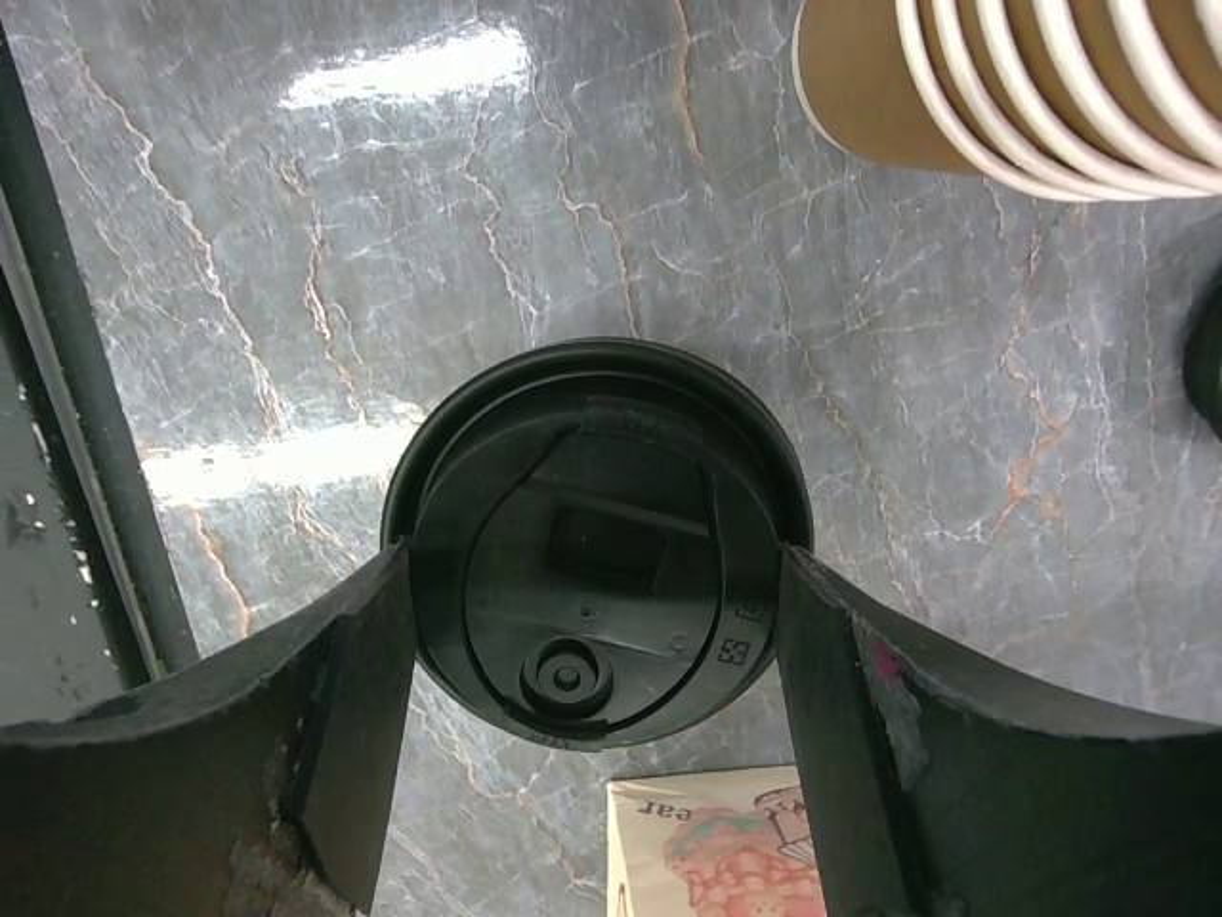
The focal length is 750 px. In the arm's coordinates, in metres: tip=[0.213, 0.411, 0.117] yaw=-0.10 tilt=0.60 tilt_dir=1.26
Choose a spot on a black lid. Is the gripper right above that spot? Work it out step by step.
Black lid: at (596, 501)
Where the gripper would land: (597, 564)
Offset right in the picture: about 0.000 m
Offset up in the picture: about 0.014 m
Picture right, in the arm's axes = (cos(yaw), sin(yaw)) = (cos(-0.10), sin(-0.10)) = (0.995, -0.100)
Picture up, in the arm's axes = (-sin(yaw), cos(yaw)) = (0.100, 0.995)
Move = offset right * picture right + offset up * picture up = 0.000 * (0.995, -0.100) + 0.014 * (0.100, 0.995) = (0.001, 0.014) m
New position = tip + move = (0.213, 0.411) + (0.001, 0.014) = (0.214, 0.425) m
Length of the move = sqrt(0.001^2 + 0.014^2) = 0.014 m
Lined up (within 0.02 m)? 0.014 < 0.02, so yes
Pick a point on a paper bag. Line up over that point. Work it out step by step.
Paper bag: at (701, 845)
Where the gripper would land: (597, 564)
Offset right in the picture: about 0.043 m
Offset up in the picture: about -0.139 m
Picture right, in the arm's axes = (cos(yaw), sin(yaw)) = (cos(-0.10), sin(-0.10)) = (0.995, -0.100)
Picture up, in the arm's axes = (-sin(yaw), cos(yaw)) = (0.100, 0.995)
Move = offset right * picture right + offset up * picture up = 0.043 * (0.995, -0.100) + (-0.139) * (0.100, 0.995) = (0.029, -0.143) m
New position = tip + move = (0.213, 0.411) + (0.029, -0.143) = (0.242, 0.268) m
Length of the move = sqrt(0.029^2 + (-0.143)^2) = 0.146 m
Lined up already (within 0.02 m)? 0.146 >= 0.02, so no
